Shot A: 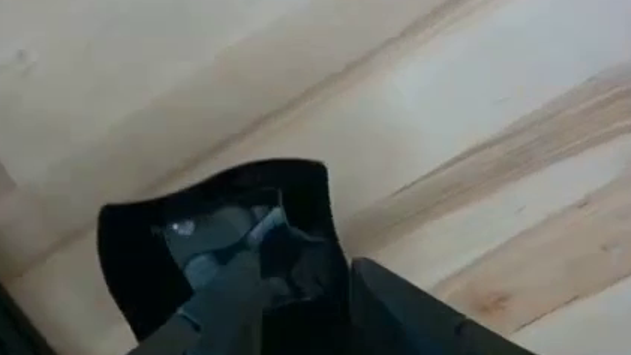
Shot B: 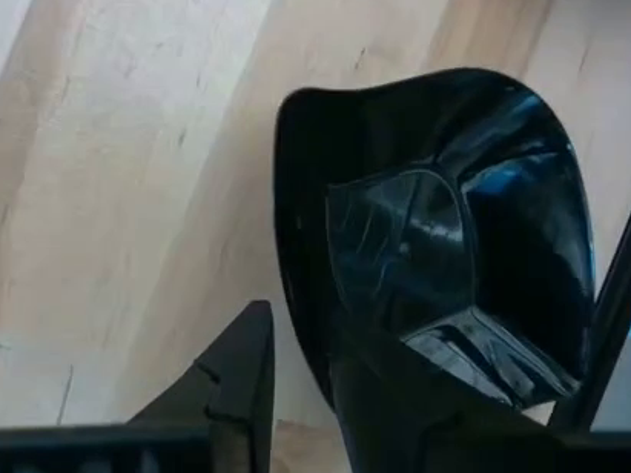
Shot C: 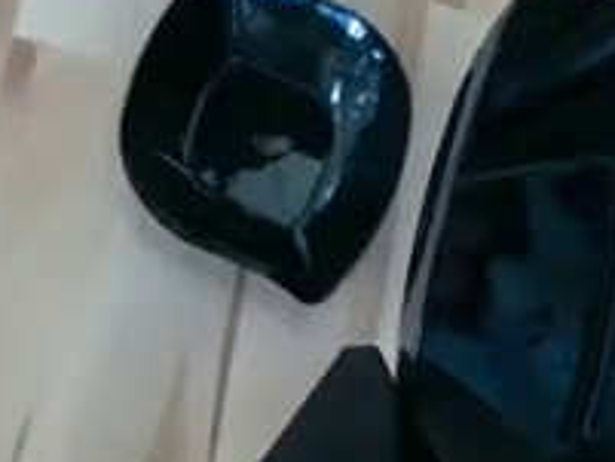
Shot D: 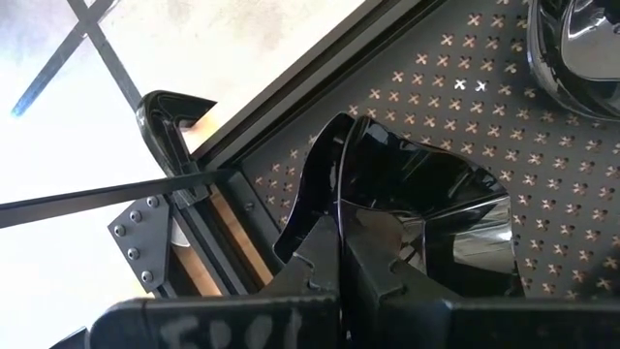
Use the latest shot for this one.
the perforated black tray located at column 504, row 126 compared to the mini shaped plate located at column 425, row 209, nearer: The mini shaped plate
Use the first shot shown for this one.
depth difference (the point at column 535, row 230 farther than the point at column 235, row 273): 0.124 m
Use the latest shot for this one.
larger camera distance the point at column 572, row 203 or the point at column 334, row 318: The point at column 572, row 203
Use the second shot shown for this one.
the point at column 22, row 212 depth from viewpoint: 0.098 m
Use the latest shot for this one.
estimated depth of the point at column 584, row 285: 0.165 m
